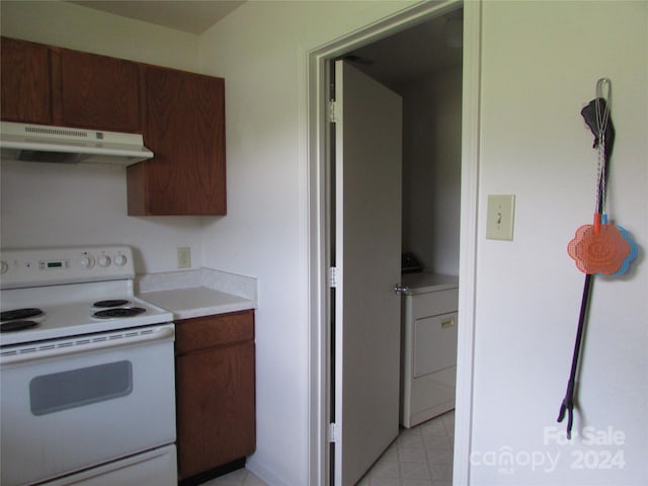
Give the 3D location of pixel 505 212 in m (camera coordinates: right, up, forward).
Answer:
(0.50, 0.08, 1.19)

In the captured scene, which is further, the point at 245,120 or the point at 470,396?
the point at 245,120

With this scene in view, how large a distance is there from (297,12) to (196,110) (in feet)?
2.47

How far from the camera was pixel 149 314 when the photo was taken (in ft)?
6.20

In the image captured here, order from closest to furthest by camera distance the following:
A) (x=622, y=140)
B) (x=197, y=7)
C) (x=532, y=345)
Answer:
1. (x=622, y=140)
2. (x=532, y=345)
3. (x=197, y=7)

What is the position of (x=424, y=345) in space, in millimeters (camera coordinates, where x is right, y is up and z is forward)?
(616, -628, 2662)

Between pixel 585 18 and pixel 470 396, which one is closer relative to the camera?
pixel 585 18

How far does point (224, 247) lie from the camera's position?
2.43 metres

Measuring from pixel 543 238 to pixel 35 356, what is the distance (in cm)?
173

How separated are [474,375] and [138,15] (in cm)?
234

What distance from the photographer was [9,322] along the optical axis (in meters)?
1.72

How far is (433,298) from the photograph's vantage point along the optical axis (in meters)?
2.67

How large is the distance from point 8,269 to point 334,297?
1480 millimetres

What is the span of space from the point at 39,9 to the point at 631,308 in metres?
2.63

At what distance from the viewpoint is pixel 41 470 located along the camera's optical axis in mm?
1629

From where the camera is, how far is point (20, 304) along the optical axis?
2.01 meters

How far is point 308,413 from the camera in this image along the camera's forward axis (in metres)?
1.89

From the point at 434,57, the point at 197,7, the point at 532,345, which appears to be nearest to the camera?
the point at 532,345

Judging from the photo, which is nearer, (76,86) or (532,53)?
(532,53)

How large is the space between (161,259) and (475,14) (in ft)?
6.59

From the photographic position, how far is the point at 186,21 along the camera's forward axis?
7.74 feet

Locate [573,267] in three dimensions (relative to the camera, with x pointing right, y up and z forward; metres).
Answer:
(0.61, -0.06, 1.07)

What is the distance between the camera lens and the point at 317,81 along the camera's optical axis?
1837mm
